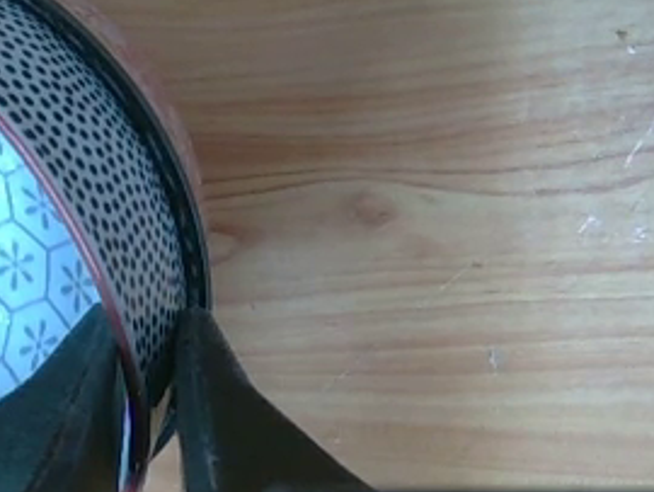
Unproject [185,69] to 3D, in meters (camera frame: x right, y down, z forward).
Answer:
(-0.030, -0.037, 0.195)

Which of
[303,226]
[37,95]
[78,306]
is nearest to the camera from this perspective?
[37,95]

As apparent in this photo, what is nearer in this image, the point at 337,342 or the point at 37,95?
the point at 37,95

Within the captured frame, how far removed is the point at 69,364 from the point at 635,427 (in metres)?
0.143

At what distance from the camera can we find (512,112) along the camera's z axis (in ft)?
0.619

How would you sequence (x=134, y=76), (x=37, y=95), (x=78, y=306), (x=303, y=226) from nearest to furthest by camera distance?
1. (x=37, y=95)
2. (x=134, y=76)
3. (x=78, y=306)
4. (x=303, y=226)

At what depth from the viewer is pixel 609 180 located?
19.2 cm

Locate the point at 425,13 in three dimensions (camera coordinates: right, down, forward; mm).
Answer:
(18, -44, 183)

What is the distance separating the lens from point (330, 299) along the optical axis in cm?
21.4

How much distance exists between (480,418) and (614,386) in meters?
0.029

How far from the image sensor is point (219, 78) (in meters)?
0.195

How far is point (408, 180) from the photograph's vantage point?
0.651ft

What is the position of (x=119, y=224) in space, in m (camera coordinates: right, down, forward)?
(-0.027, -0.003, 0.120)

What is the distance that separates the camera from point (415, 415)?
224 millimetres

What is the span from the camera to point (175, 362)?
131 mm

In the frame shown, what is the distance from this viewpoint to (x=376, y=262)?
20.8 cm

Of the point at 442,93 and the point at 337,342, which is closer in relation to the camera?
the point at 442,93

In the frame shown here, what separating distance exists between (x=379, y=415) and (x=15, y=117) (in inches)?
5.41

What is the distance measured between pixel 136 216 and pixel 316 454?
0.156ft

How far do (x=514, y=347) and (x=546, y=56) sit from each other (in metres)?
0.064

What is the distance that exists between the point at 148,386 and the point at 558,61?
0.335 ft

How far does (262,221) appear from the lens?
0.682ft

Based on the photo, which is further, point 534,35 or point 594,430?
point 594,430
